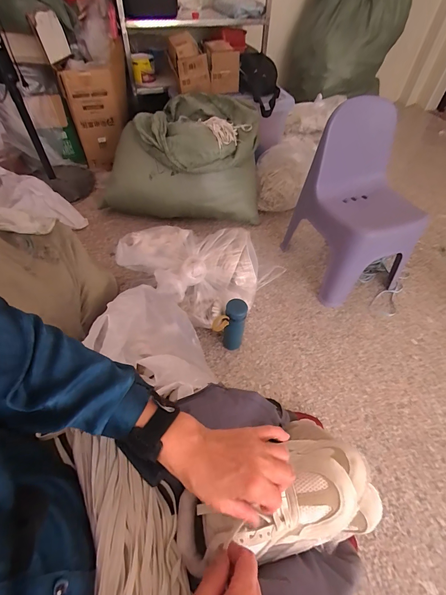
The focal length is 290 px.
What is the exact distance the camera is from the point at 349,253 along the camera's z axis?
99.3 centimetres

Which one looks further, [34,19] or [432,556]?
[34,19]

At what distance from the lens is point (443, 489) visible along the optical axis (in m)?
0.768

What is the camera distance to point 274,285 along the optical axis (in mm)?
1177

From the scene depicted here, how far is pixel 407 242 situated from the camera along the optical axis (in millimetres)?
976

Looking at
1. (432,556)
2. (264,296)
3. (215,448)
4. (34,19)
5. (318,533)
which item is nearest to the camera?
(215,448)

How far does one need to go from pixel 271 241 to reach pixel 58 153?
130.6 centimetres

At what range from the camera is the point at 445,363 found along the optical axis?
0.989m

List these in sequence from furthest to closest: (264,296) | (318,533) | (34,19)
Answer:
(34,19), (264,296), (318,533)

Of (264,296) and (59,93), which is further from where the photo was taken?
(59,93)

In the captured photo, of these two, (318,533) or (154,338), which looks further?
(154,338)

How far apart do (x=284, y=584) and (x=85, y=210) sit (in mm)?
1553

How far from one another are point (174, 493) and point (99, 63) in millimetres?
1834

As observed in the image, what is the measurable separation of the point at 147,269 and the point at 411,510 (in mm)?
970

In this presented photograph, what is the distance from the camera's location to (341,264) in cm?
102.5

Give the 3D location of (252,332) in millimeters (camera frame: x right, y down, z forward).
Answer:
(105, 127, 1052)

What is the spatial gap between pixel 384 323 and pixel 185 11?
156.2cm

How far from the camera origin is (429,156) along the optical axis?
75.27 inches

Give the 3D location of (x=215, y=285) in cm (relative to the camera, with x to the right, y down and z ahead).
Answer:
(-2.6, -3.9, 95.5)

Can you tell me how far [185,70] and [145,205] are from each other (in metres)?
0.584

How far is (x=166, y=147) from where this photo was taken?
45.20 inches

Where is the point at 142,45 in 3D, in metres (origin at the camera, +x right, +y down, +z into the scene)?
(-0.412, -1.293, 1.506)

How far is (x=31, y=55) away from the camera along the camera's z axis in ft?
4.307
